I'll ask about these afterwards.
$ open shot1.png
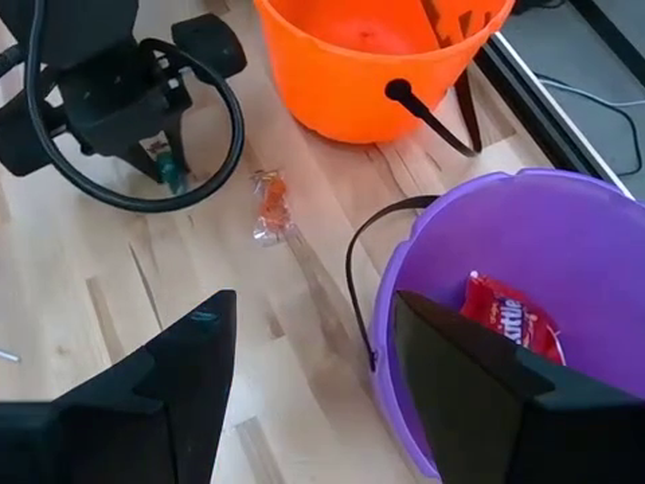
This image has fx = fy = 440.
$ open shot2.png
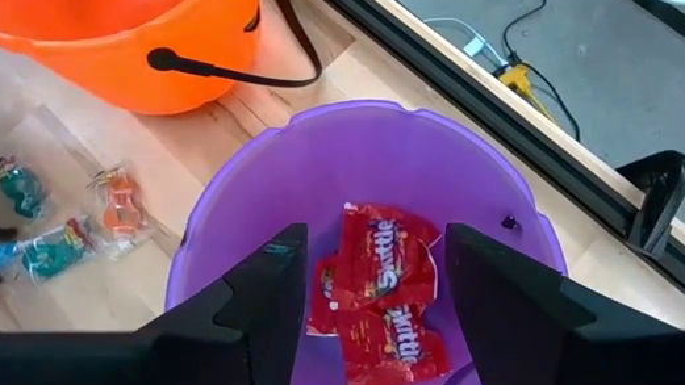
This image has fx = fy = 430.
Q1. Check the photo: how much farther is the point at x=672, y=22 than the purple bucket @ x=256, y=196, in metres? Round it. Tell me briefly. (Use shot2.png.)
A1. That's about 1.06 metres.

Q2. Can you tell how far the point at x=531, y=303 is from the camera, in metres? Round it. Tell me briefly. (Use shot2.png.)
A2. I'd say 0.07 metres.

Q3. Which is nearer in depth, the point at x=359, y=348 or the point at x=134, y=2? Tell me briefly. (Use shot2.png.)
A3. I'd say the point at x=359, y=348.

